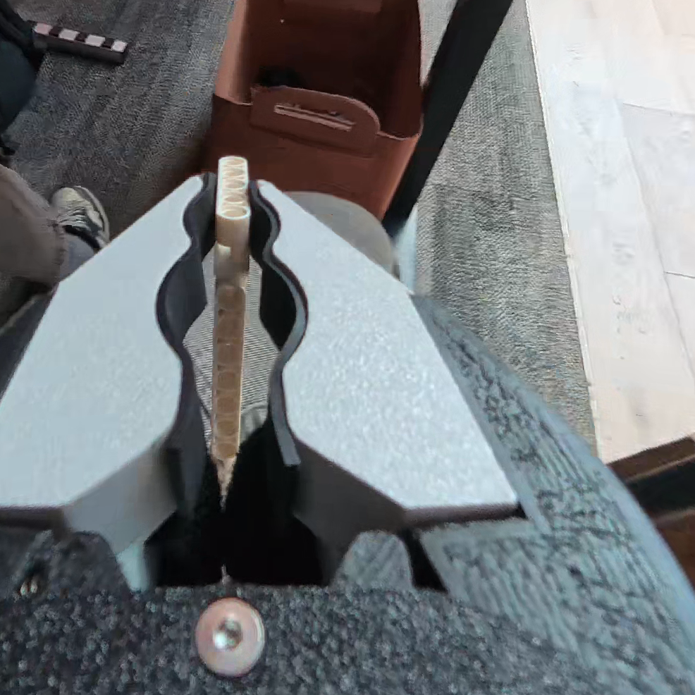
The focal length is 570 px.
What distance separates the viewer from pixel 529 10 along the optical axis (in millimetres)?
1447

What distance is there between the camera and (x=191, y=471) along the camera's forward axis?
80mm

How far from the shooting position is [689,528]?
2.098 ft

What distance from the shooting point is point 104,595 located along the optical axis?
0.054 m

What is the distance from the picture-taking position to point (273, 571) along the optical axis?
191mm

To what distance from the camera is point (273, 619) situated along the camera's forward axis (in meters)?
0.056

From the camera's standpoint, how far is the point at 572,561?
69 mm
